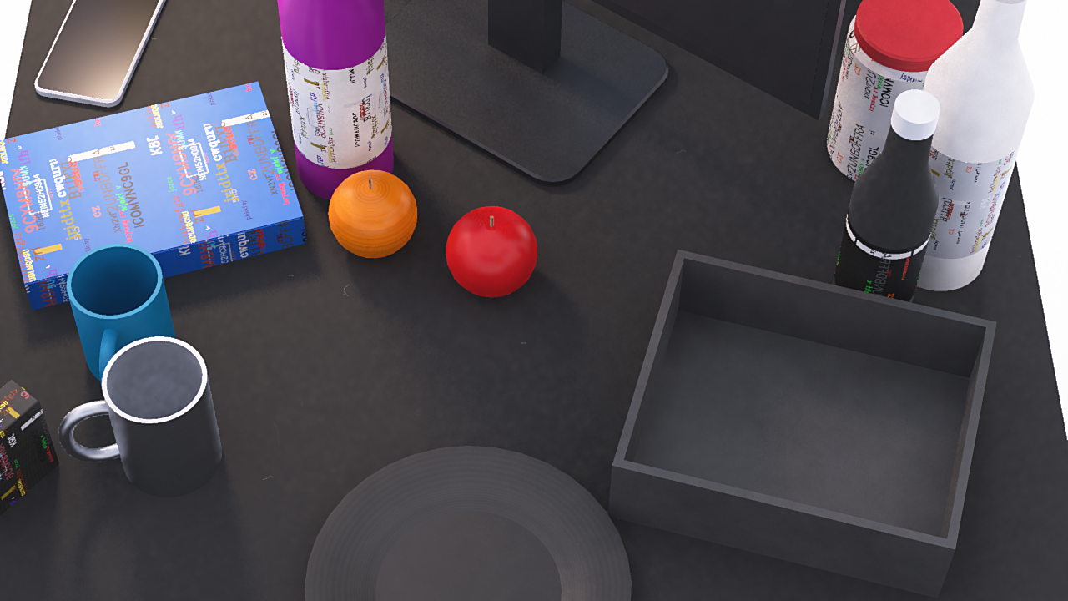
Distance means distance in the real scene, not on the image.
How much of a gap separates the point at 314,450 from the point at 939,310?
45.6 cm

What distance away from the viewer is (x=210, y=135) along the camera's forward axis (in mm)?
1621

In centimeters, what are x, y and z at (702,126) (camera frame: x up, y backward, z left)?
(14.0, -167.7, -13.5)

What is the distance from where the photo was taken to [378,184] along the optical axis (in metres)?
1.557

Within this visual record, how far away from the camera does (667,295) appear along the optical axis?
1.492 metres

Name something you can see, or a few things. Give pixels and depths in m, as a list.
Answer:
- bottle (893, 206): 1.432 m

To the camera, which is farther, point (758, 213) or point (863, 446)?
point (758, 213)

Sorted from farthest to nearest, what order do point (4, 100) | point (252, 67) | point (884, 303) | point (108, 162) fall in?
point (4, 100)
point (252, 67)
point (108, 162)
point (884, 303)

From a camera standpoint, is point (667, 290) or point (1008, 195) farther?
point (1008, 195)

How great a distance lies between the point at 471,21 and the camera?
5.671 feet

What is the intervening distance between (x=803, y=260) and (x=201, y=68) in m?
0.516

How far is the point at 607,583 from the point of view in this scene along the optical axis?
4.644ft

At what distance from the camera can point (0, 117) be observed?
251.3 cm

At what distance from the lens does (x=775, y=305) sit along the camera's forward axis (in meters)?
1.527

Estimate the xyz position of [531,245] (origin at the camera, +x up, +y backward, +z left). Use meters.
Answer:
(0.040, -1.543, 0.002)

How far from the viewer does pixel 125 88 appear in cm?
168.7

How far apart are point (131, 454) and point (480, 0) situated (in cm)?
52.8

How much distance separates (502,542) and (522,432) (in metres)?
0.094
